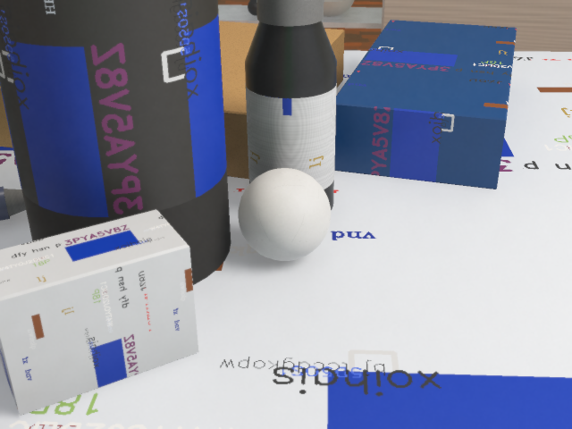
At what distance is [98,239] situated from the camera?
25.4 cm

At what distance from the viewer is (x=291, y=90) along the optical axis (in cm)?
32.7

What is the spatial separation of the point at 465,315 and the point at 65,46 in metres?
0.181

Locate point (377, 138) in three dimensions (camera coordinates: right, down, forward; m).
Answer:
(0.049, -0.040, 0.394)

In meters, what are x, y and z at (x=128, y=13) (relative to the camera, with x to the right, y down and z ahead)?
(-0.054, -0.068, 0.250)

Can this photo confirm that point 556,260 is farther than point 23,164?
Yes

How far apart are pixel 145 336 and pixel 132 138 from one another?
0.236 ft

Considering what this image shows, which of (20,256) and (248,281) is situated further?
(248,281)

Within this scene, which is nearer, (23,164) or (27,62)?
(27,62)

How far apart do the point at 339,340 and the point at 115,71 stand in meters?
0.128

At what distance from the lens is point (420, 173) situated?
39.6 centimetres

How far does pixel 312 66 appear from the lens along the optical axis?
1.066ft

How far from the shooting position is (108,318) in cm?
24.7

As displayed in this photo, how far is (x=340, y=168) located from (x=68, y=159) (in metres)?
0.175

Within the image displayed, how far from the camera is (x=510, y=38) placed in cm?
49.7

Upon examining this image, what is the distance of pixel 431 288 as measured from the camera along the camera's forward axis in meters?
0.309

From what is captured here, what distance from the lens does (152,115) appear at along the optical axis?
0.885 ft

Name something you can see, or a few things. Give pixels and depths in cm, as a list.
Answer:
- box [94,308]: 24.2 cm
